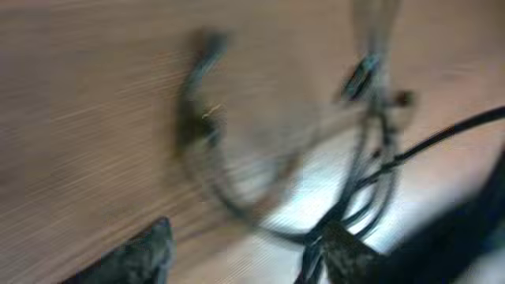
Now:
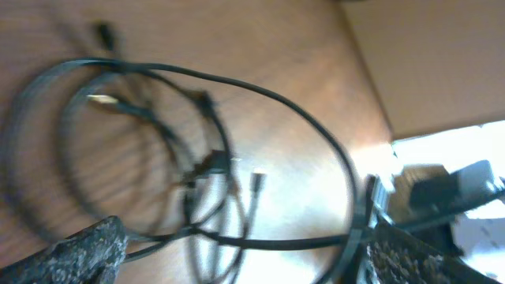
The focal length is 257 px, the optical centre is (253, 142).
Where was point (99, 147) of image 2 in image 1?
[174, 189]
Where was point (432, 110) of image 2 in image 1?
out of view
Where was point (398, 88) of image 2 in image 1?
out of view
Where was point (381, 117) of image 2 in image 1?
out of view
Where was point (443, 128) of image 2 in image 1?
out of view
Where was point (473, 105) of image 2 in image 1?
out of view
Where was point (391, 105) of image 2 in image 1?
out of view
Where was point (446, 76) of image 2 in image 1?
out of view
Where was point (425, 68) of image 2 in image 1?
out of view
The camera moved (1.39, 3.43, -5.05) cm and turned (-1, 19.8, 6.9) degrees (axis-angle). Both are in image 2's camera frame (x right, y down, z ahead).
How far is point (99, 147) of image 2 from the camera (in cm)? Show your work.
In image 1: (174, 189)
Lens distortion: small
Without the rotation = (174, 189) rotated by (1, -19.8, -6.9) degrees = (69, 210)
Shift in y = 210 - 147 = 63 px
Pixels from centre = 210 - 142 = 68 px
Depth = (focal length × move down - pixels from centre × move ahead) / shift = (257 × 3.43 - 68 × (-5.05)) / 63 = (881.51 - (-343.4)) / 63 = 1224.91 / 63 = 19.4 cm
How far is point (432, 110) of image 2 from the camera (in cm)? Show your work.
In image 1: out of view, so can't triangulate
Depth ≈ 80.3 cm
